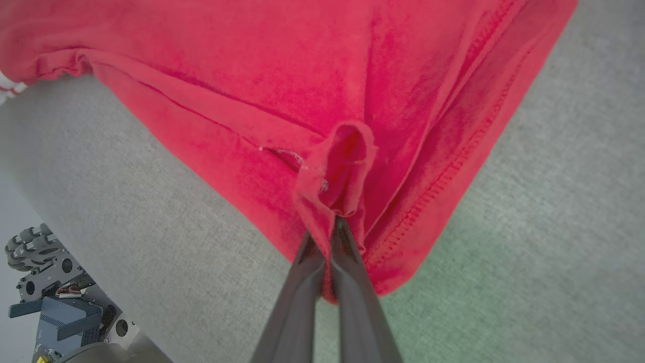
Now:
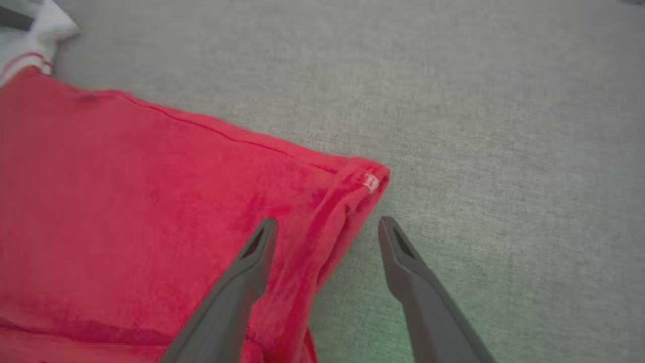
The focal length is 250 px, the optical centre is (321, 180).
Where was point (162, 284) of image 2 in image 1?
[365, 16]
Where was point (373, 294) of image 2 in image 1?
[593, 92]
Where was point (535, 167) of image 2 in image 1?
out of view
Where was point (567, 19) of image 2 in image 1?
out of view
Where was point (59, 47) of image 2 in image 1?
out of view
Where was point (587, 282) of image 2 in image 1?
out of view
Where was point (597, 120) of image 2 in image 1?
out of view
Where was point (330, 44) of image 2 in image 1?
out of view
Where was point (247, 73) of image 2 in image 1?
out of view
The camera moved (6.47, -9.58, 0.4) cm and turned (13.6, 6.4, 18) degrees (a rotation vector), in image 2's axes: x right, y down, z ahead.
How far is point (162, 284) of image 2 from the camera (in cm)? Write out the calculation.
In image 1: (365, 16)
Lens distortion: small
Without the rotation = (365, 16) rotated by (-13.6, -6.4, -18) degrees = (296, 90)
Parallax in y = 90 - 284 = -194 px
Pixels from centre = 90 - 180 = -90 px
Depth = (focal length × move down - pixels from centre × move ahead) / parallax = (250 × (-9.58) - (-90) × 0.4) / (-194) = (-2395 - (-36)) / (-194) = -2359 / (-194) = 12.2 cm
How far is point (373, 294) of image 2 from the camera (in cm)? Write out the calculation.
In image 1: (593, 92)
Lens distortion: too large to triangulate
Estimated depth ≈ 11.6 cm
